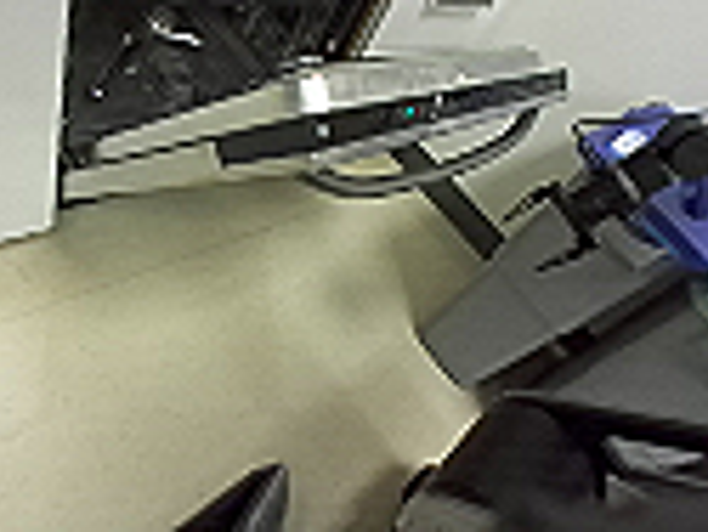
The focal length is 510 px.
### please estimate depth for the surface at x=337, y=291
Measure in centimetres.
132.4 cm.

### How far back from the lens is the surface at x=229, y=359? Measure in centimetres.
107.0 cm.

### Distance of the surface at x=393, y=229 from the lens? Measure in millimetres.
1587 mm.

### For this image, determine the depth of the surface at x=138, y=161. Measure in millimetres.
739 mm.

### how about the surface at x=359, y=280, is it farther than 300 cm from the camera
Nope.

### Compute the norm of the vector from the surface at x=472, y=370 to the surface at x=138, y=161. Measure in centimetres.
90.4 cm.

